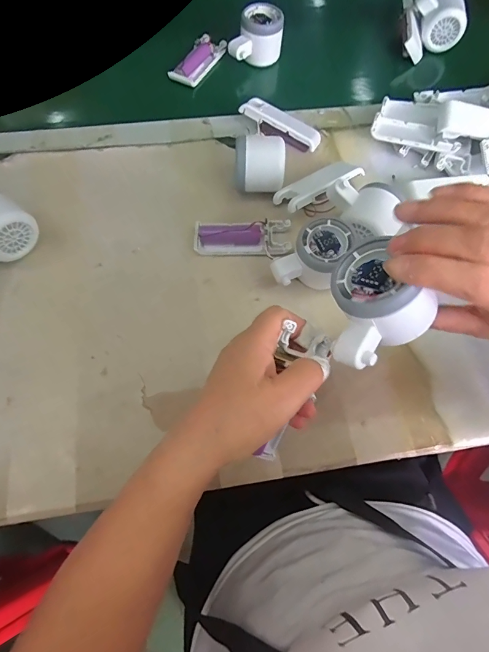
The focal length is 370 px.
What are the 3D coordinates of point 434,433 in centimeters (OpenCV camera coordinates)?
(17.4, 9.8, 33.7)

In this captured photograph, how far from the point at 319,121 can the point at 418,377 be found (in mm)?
356

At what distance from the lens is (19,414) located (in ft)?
1.09

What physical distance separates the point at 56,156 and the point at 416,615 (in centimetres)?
54.6

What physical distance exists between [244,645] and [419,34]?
2.579 feet

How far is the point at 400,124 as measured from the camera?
46.2 cm

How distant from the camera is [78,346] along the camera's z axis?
35.5 centimetres

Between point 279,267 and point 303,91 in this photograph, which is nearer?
point 279,267

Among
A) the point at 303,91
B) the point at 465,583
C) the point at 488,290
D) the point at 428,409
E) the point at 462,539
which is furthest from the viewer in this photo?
the point at 303,91

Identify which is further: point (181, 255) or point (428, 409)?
point (181, 255)

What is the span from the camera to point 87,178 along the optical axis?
0.44 metres

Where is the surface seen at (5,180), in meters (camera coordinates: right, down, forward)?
(-0.272, -0.166, 0.419)

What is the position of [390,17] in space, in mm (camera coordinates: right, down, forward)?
(273, -577, 687)

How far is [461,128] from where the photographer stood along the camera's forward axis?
44.1cm

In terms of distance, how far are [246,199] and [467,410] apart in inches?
12.60

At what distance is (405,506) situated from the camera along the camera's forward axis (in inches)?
15.92

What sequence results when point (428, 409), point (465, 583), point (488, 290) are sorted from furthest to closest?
1. point (428, 409)
2. point (465, 583)
3. point (488, 290)

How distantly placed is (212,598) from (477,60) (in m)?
1.13

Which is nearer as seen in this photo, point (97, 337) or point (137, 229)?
point (97, 337)

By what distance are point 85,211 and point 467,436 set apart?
1.506 ft

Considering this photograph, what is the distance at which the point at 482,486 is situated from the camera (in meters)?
0.81

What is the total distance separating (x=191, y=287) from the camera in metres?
0.39

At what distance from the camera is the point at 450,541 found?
38.0 centimetres
